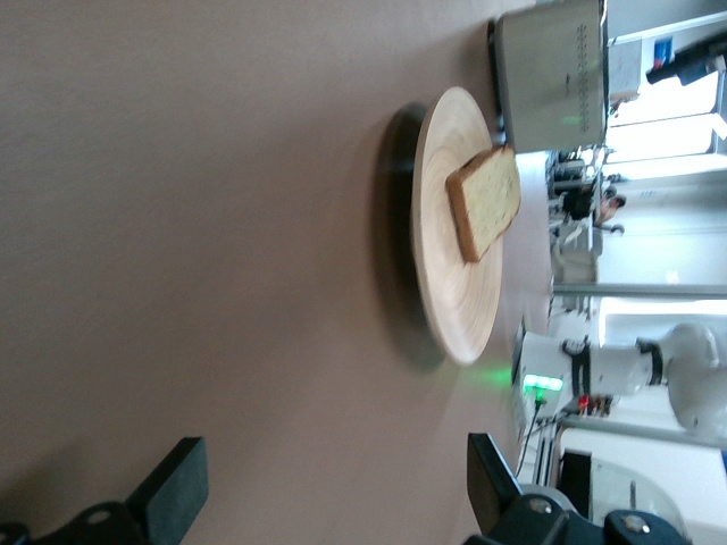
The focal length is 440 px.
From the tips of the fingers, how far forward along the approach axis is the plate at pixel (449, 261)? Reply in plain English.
Roughly 13.4 inches.
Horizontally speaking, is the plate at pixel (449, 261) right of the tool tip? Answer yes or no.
yes
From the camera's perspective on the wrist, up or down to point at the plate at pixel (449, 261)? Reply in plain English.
Up, toward the plate at pixel (449, 261).
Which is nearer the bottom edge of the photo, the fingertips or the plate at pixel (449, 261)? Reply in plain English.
The fingertips are nearer the bottom of the photo than the plate at pixel (449, 261).
